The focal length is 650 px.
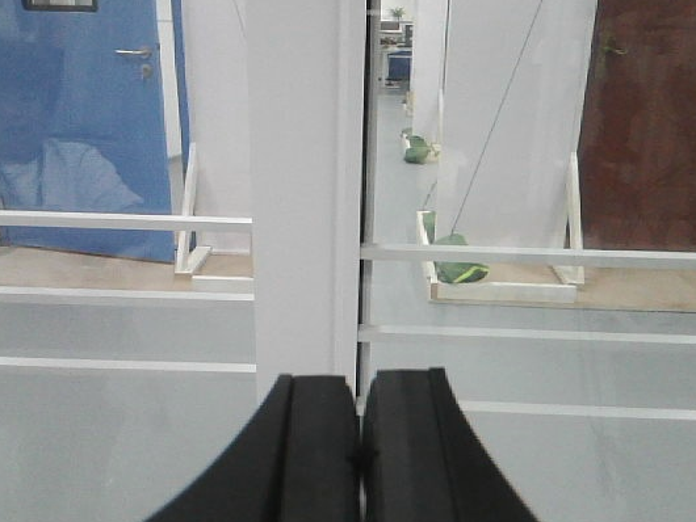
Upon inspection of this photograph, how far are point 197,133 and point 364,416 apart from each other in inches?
16.37

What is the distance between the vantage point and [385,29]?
44.7 centimetres

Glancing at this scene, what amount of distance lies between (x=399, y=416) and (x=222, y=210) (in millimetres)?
419

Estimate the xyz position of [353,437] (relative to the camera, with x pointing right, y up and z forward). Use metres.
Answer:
(0.001, -0.026, 0.096)

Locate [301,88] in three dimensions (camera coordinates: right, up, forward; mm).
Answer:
(-30, 115, 433)

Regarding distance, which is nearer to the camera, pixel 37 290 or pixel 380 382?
pixel 380 382

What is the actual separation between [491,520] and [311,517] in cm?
2.1

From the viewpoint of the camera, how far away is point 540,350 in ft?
1.68

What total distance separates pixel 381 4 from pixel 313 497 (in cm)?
41.1

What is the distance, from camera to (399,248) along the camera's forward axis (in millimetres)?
491

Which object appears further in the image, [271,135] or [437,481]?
[271,135]

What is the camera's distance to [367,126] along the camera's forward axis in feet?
1.53

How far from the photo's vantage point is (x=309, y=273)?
47.8 centimetres

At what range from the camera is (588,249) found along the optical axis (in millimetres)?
473

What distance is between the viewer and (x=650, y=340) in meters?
0.50

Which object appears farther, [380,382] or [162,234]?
[162,234]

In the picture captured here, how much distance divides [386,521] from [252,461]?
0.02m

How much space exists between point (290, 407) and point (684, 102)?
440 millimetres

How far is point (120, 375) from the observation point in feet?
1.82

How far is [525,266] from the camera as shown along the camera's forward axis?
1.596ft

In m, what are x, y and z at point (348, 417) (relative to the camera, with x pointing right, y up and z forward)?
(0.000, -0.024, 0.100)
